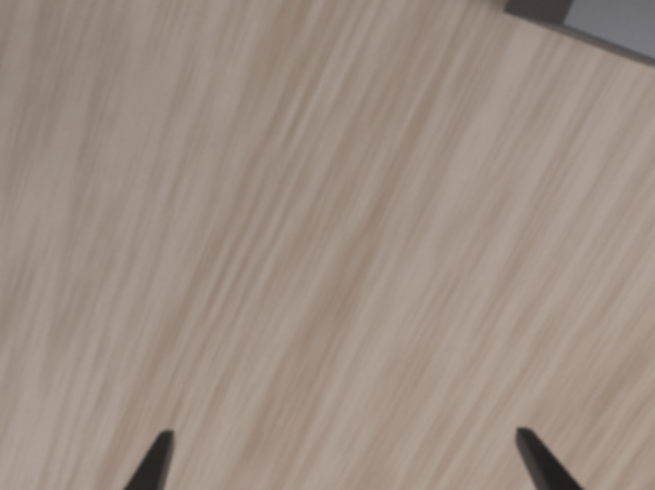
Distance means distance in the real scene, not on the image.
### Give an estimate of the distance between the spot at (285,448) and the spot at (309,200).
0.134 meters

### Given 0.2 meters, is the spot at (650,95) nearer the camera than that? Reply YES or NO.
NO

### how far away is the spot at (519,241) from the camera in this shot
0.329 meters

### So how far away from us is the spot at (147,111) in this picture?
0.301 meters

### Give me the depth of the spot at (354,389).
0.355 meters

### What's the depth of the spot at (285,448) in this frame?
0.366 meters

### Give me the range from the camera to the spot at (239,439).
0.363 meters

